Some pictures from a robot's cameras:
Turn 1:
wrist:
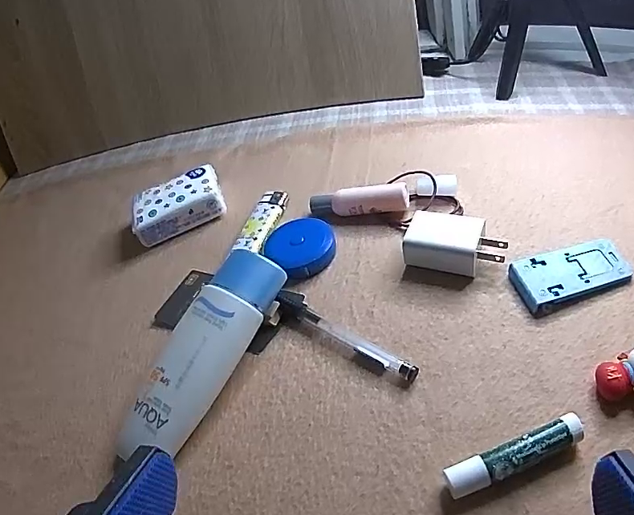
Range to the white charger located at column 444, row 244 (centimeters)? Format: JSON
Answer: {"estimate_cm": 29}
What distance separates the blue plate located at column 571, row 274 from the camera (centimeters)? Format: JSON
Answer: {"estimate_cm": 27}
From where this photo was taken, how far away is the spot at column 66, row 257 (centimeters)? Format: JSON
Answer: {"estimate_cm": 43}
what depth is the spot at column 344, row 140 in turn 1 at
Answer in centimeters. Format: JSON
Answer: {"estimate_cm": 45}
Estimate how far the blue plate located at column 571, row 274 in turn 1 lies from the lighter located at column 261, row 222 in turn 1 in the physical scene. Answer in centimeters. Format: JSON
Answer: {"estimate_cm": 22}
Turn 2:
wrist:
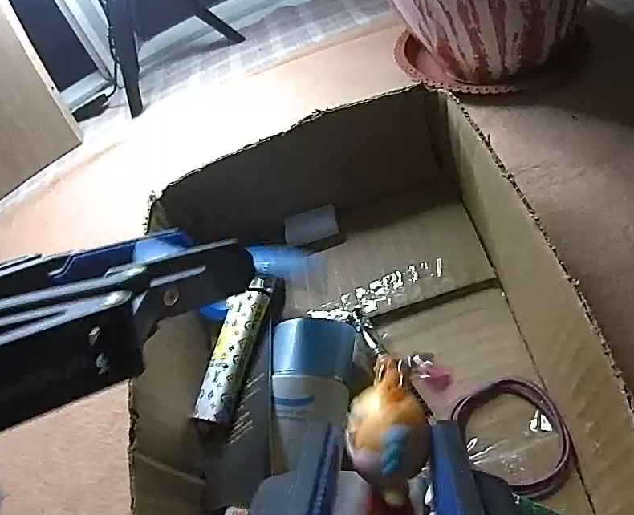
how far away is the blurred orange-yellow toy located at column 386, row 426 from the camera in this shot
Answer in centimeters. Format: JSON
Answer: {"estimate_cm": 11}
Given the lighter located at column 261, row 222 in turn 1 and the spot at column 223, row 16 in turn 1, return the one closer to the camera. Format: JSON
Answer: {"estimate": "lighter located at column 261, row 222 in turn 1"}
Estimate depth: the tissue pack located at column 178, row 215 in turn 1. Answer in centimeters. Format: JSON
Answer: {"estimate_cm": 39}
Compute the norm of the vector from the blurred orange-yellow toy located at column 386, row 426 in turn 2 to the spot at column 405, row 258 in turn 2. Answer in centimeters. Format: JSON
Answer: {"estimate_cm": 16}
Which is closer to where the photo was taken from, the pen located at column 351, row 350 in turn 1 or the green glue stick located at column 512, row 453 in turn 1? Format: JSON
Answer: {"estimate": "green glue stick"}
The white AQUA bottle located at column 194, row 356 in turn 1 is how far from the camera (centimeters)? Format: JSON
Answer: {"estimate_cm": 27}
